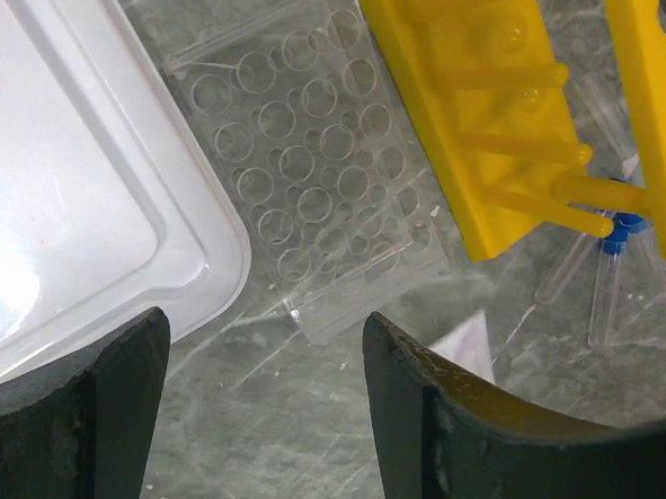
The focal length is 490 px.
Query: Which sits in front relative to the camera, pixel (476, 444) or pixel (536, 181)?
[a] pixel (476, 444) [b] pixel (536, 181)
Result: [a] pixel (476, 444)
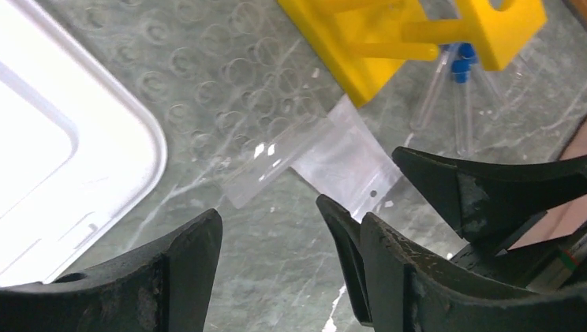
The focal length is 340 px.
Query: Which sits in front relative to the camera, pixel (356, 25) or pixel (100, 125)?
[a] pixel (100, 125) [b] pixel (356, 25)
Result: [a] pixel (100, 125)
